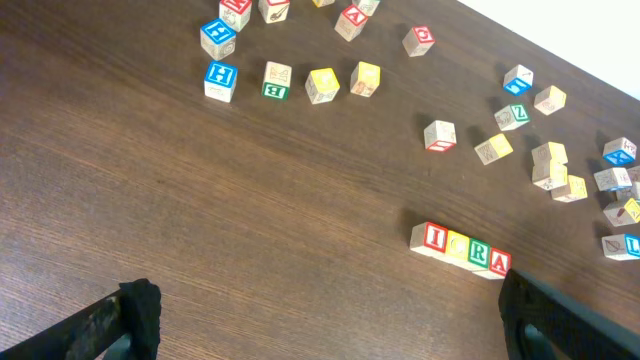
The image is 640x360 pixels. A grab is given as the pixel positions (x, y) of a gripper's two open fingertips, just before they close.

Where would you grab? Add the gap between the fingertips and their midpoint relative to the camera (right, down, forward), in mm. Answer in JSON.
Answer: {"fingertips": [[485, 135], [497, 166]], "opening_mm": 49, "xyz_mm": [253, -44, 478]}

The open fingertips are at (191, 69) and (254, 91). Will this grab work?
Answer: Yes

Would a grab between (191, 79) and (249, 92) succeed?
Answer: Yes

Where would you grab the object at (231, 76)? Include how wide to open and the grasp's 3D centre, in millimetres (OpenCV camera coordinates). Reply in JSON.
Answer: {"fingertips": [[198, 80], [243, 92]], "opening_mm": 52, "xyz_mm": [-118, -112, 384]}

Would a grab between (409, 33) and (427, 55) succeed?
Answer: Yes

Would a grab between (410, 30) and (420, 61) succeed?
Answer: Yes

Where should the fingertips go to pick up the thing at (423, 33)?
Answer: [[400, 32], [430, 57]]

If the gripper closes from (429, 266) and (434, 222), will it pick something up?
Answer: Yes

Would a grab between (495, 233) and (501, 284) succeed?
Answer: No

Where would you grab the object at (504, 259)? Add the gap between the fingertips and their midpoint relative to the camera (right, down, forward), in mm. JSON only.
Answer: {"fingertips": [[436, 275], [450, 223]], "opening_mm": 72, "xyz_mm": [153, 84, 401]}

